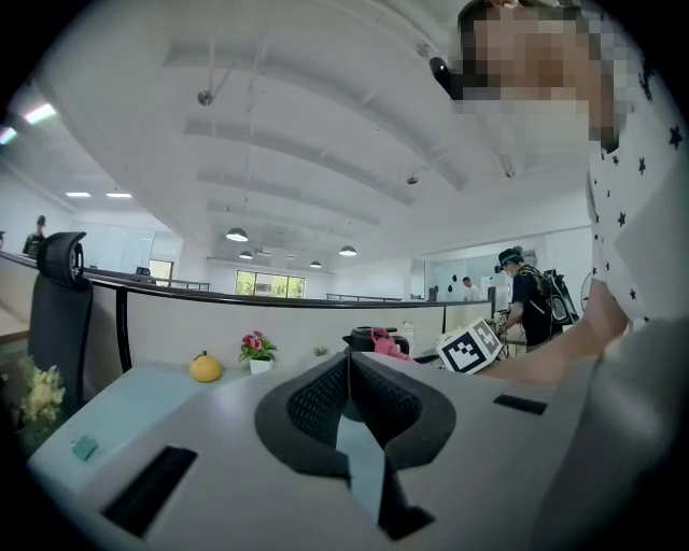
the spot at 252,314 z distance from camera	0.52 m
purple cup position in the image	Not in the image
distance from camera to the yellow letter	No yellow letter visible
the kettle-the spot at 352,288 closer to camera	The kettle
